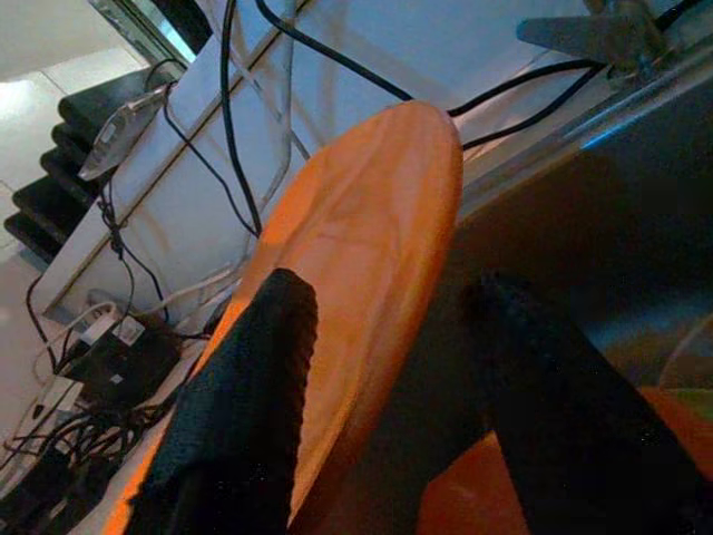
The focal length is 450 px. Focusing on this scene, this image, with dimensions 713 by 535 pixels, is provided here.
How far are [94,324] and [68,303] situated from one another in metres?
0.175

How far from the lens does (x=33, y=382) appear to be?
72.3cm

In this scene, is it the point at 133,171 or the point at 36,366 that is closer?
the point at 133,171

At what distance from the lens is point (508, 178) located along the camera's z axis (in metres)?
0.342

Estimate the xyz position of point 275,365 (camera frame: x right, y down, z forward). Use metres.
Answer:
(-0.013, 0.016, 0.071)

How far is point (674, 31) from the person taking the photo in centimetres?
30.5

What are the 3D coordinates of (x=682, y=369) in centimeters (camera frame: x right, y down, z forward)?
(22.8, 7.5, 31.1)

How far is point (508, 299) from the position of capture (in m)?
0.086

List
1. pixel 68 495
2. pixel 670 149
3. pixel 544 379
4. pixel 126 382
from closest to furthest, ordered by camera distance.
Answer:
pixel 544 379 → pixel 670 149 → pixel 68 495 → pixel 126 382

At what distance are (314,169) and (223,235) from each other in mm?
315

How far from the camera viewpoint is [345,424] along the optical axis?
77 mm

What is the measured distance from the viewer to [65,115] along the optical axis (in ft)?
1.856

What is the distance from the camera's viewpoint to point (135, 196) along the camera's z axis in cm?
55.4

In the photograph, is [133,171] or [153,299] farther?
[153,299]

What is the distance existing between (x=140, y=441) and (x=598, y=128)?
0.575 m

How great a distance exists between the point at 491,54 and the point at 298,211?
0.702 ft

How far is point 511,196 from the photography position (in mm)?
337

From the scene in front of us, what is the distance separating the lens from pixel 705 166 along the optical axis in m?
0.285

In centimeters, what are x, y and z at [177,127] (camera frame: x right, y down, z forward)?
(-18.8, -14.1, 46.8)

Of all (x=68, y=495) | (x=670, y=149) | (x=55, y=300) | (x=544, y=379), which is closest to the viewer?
(x=544, y=379)

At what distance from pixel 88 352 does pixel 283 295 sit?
68.6 cm

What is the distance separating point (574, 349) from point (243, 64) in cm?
40.7

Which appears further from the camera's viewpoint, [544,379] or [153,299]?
[153,299]
